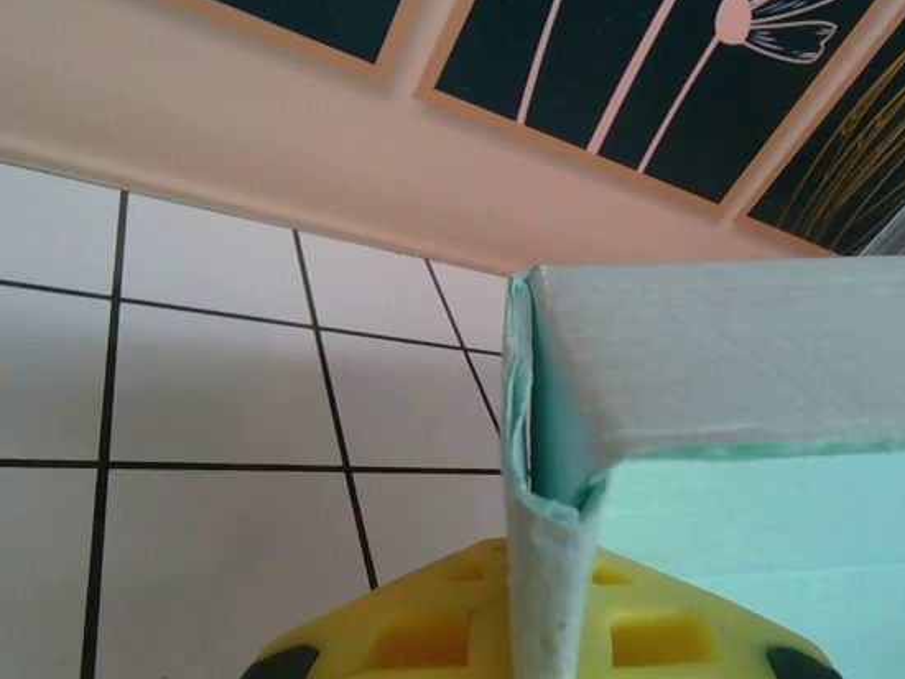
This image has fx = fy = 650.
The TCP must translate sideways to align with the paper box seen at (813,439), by 22 mm to the right.
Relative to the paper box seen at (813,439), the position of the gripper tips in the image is lower.
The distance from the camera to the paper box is 52 mm.
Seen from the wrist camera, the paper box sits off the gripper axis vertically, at 42 mm up.
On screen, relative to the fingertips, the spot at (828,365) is higher.
